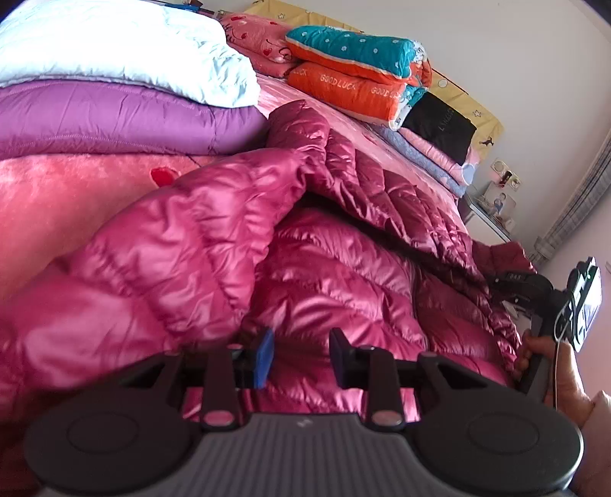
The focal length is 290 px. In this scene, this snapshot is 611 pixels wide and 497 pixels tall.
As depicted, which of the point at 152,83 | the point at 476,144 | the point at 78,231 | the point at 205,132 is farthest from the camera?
the point at 476,144

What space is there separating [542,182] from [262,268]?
6.148 ft

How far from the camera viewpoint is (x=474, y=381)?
71mm

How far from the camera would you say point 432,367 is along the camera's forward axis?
80 millimetres

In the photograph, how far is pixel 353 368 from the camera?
3.69 inches

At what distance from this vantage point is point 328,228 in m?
0.239

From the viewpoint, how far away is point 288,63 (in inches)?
43.39

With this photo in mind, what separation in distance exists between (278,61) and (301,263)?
1.324 m

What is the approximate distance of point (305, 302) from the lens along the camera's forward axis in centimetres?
17.1

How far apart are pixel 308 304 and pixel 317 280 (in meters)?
0.024

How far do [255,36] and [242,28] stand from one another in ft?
0.396

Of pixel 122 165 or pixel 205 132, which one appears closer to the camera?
pixel 122 165

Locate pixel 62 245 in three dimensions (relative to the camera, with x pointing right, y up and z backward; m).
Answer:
(-0.146, 0.014, -0.125)

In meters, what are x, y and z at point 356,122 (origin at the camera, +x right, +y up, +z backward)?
(0.226, 0.633, -1.116)

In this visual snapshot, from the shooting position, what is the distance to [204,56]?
0.758 feet

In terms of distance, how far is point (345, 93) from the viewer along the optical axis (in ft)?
3.419

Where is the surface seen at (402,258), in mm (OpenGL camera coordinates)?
(100, 10, -279)

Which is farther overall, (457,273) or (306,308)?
(457,273)

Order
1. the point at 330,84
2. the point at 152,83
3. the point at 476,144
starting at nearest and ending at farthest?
the point at 152,83 → the point at 330,84 → the point at 476,144

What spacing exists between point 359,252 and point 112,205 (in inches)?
7.96

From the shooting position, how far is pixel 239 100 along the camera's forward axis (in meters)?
0.263

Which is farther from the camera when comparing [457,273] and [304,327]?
[457,273]

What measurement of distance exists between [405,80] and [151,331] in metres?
1.256
